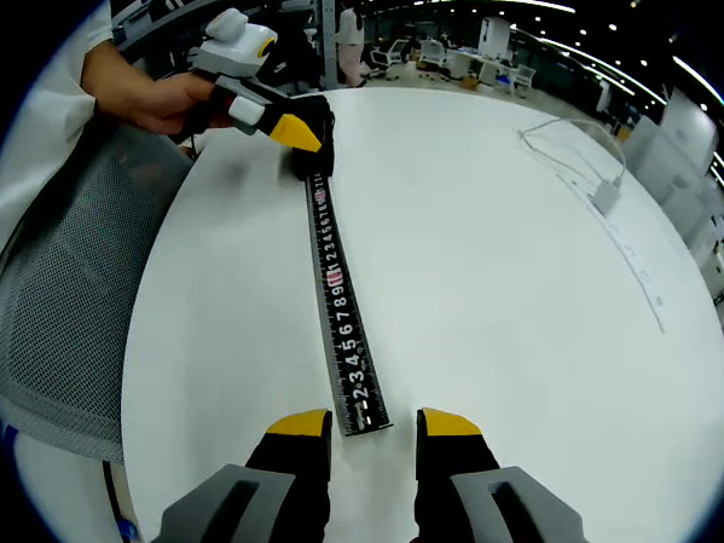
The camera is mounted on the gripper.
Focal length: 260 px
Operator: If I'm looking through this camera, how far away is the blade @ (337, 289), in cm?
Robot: 17.2 cm.
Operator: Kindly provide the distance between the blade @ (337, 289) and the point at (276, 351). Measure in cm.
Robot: 5.9 cm.
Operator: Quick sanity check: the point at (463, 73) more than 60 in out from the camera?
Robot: Yep.
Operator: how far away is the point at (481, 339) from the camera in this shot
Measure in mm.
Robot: 159 mm.
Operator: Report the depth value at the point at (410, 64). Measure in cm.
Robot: 338.3 cm.
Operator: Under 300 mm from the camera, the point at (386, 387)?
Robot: Yep.
